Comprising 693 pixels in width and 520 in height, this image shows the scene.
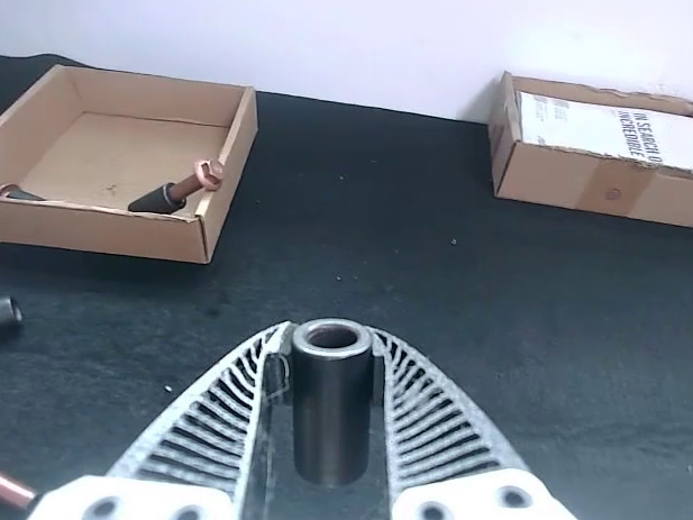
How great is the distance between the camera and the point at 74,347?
0.267 m

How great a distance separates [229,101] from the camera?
396 millimetres

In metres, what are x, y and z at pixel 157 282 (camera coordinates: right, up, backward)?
(-0.111, -0.013, -0.302)

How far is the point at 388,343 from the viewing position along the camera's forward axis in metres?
0.122

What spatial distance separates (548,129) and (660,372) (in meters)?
0.198

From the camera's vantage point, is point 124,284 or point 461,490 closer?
point 461,490

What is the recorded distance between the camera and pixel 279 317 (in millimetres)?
292

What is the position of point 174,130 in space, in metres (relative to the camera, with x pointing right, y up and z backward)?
(-0.135, 0.102, -0.405)

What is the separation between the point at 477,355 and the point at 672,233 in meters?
0.206

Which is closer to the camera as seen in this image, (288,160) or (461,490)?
(461,490)

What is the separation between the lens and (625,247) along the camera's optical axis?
0.360 m

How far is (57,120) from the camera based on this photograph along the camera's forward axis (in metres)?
0.384

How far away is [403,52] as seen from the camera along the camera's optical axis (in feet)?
1.402

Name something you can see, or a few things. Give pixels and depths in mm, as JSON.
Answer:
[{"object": "cardboard box", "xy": [102, 228], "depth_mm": 297}]

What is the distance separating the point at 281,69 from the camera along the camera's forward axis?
450mm

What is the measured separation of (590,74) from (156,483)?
458 mm

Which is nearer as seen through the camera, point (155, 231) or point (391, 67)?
point (155, 231)

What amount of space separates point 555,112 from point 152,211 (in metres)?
0.316
